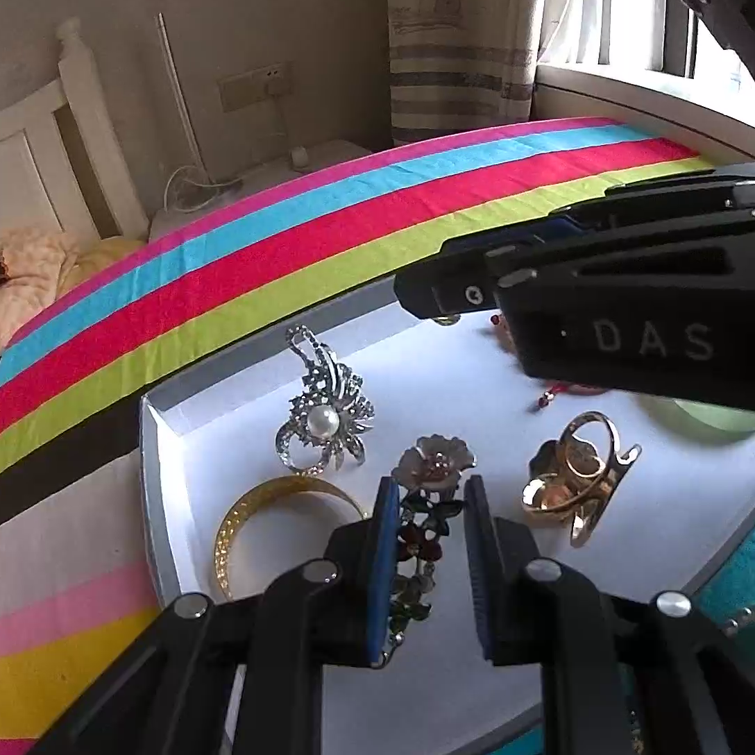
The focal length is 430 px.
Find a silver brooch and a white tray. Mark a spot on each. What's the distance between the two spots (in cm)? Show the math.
Silver brooch: pixel (331, 413), depth: about 14.8 cm
White tray: pixel (697, 488), depth: about 14.2 cm
Offset across the image: about 14.3 cm
Depth offset = 14.8 - 14.2 = 0.6 cm
Total distance = sqrt(offset across the image^2 + depth offset^2) = sqrt(14.3^2 + 0.6^2) = 14.3 cm
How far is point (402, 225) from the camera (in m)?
0.289
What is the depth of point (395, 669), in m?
0.112
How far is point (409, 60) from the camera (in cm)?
65.2
